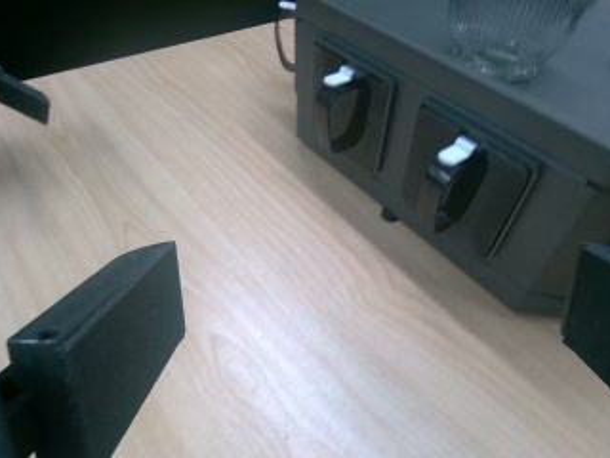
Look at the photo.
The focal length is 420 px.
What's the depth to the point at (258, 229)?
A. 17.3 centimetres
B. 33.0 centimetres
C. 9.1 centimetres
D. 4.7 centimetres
B
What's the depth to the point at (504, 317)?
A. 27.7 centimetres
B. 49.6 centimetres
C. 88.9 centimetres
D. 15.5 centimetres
A
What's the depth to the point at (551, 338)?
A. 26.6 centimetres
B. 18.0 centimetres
A
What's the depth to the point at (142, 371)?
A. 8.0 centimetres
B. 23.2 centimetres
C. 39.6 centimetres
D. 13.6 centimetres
A
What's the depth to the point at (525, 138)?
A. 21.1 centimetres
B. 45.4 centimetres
A
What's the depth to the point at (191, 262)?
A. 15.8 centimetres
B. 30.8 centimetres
B
